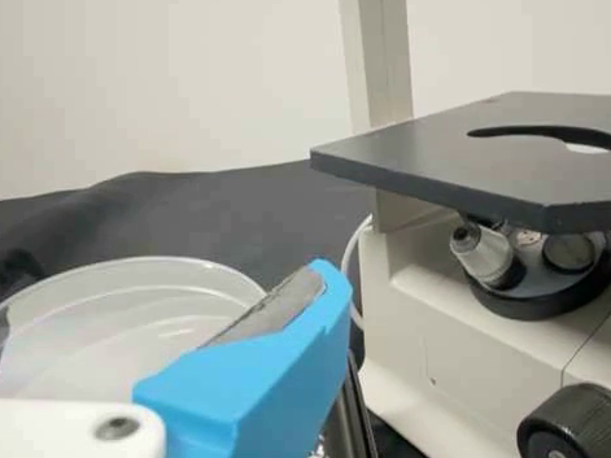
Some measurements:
[request] Measured from the camera, is the black stage at <532, 164> farther than pixel <222, 190>?
[reply] No.
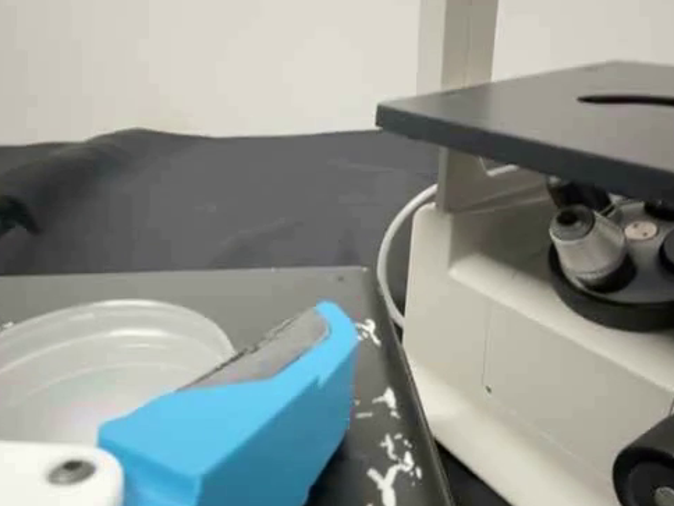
[request] Measured from the camera, is pixel <177, 48> farther than pixel <673, 16>?
[reply] Yes.
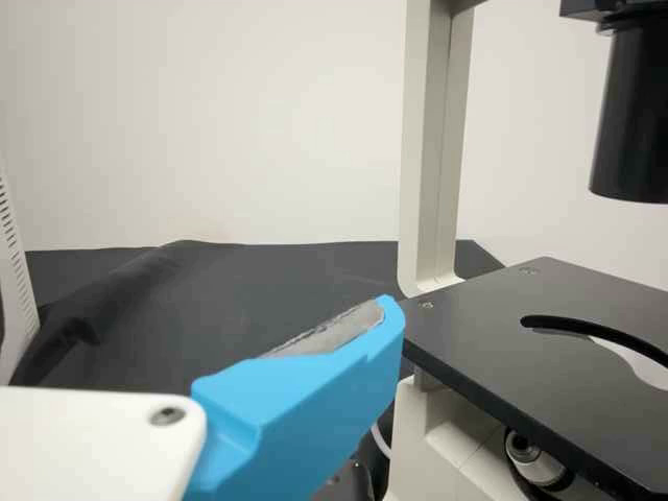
[request] Measured from the camera, is the black stage at <543, 354> farther than pixel <39, 239>?
[reply] No.
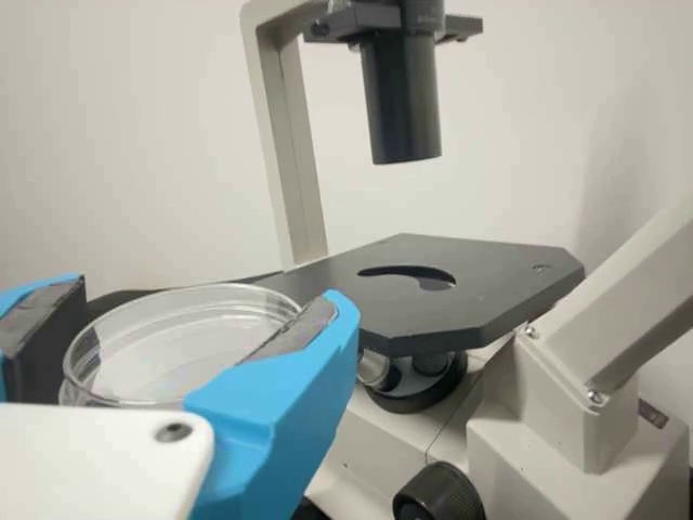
[request] Measured from the camera, is pixel <108, 265> farther than pixel <611, 144>?
[reply] Yes.
